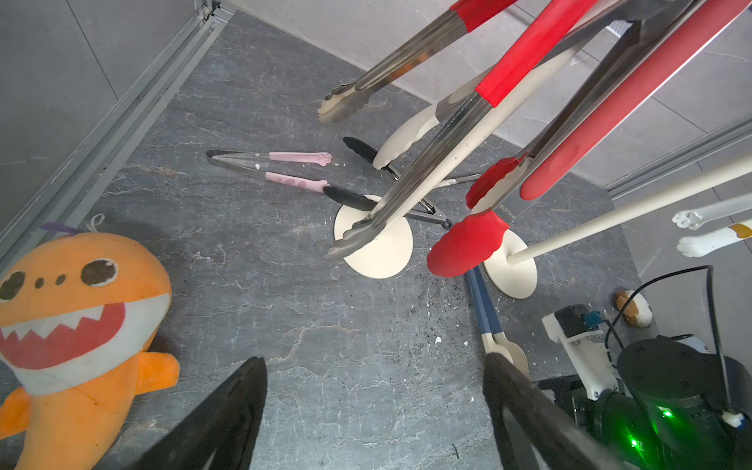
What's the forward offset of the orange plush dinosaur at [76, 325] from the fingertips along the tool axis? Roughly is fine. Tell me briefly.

Approx. 9 centimetres.

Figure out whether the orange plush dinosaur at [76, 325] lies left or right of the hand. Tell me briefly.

For the orange plush dinosaur at [76, 325], it's left.

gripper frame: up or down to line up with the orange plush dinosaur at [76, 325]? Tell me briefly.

Move down.

